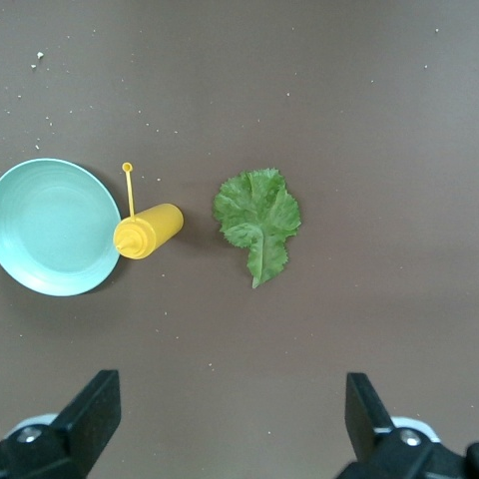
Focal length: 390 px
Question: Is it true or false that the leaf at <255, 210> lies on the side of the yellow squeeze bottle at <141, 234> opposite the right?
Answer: False.

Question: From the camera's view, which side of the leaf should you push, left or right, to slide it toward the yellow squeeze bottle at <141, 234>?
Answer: Right.

